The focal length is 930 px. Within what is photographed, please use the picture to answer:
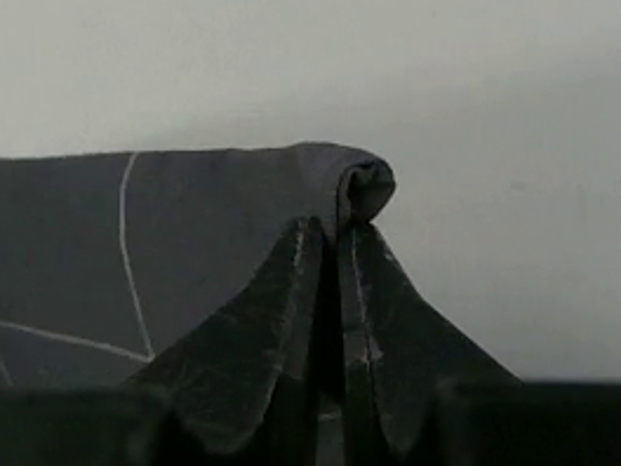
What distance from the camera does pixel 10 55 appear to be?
20.74 inches

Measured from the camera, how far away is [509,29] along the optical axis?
0.463 m

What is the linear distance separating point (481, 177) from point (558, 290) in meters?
0.064

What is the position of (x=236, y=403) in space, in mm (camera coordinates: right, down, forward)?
(-6, 14, 79)

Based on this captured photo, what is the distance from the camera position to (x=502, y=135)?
1.459ft

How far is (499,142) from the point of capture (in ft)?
1.458

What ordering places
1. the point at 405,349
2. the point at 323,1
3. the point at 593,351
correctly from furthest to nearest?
1. the point at 323,1
2. the point at 593,351
3. the point at 405,349

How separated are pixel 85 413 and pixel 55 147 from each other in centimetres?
48.5

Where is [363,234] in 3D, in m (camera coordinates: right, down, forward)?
(0.008, 0.000, 0.134)

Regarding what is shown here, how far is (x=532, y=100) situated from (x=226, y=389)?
39.1 centimetres

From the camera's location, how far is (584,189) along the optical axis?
0.426 m

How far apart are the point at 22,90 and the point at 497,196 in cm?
26.9

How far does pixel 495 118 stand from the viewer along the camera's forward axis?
1.472 feet

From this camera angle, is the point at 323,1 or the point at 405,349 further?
the point at 323,1

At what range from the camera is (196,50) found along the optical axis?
1.641ft

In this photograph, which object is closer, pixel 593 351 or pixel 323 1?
pixel 593 351

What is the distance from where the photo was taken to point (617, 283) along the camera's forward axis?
41.0 centimetres

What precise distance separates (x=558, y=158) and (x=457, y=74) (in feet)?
0.221

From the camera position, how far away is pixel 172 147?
483mm

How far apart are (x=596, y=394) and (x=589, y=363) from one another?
387mm

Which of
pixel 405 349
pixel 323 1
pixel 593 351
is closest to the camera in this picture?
pixel 405 349

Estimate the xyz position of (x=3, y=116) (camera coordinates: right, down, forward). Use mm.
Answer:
(-170, -65, 514)
